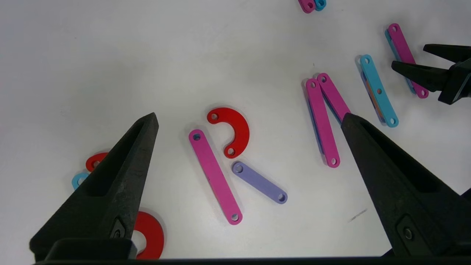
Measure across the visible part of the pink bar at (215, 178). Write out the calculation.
Actual span ~ 13.1 cm
Opposite edges: (193, 130), (237, 223)
Span in the image = sqrt((237 - 193)**2 + (223 - 130)**2) = 103 px
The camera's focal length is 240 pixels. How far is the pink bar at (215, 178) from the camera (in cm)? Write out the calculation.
Distance from the camera = focal length * actual span / span in the image = 240 * 13.1 / 103 = 30.5 cm
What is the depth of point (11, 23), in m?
0.273
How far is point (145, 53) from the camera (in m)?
0.301
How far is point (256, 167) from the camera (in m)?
0.321
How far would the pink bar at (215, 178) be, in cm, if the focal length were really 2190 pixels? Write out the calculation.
Distance from the camera = focal length * actual span / span in the image = 2190 * 13.1 / 103 = 278.5 cm
